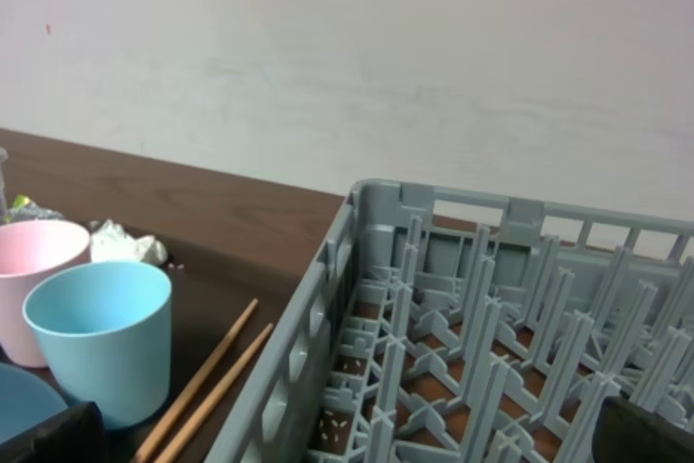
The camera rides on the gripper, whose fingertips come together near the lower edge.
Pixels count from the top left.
The forward distance from the fingertips along the approach axis to the small light-blue cup is 19.4 cm.
The small light-blue cup lies to the gripper's left.
